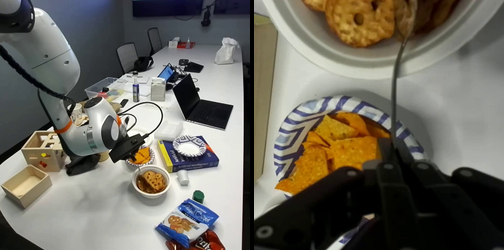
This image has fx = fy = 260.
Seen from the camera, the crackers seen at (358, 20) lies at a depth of 17.4 cm.
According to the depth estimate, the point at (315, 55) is 16.7 cm from the camera.
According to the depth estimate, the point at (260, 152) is 28.1 cm from the camera.
